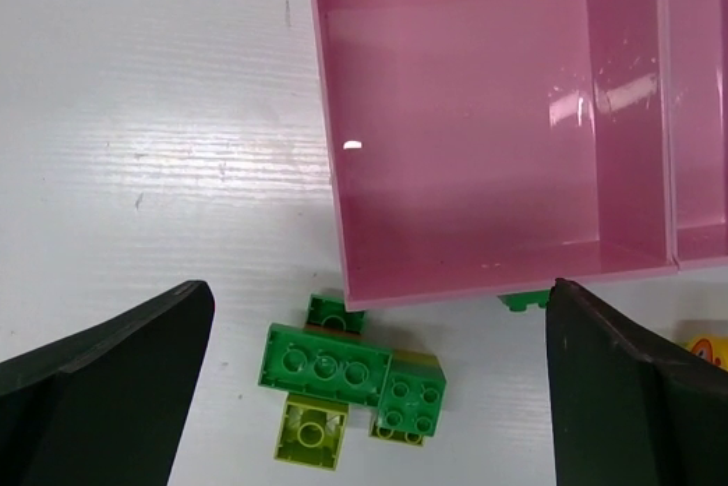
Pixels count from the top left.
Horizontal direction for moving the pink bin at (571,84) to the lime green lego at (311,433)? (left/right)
left
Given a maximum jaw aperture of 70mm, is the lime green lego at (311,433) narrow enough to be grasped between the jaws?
Yes
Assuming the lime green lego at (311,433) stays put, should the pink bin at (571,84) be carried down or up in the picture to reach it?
down
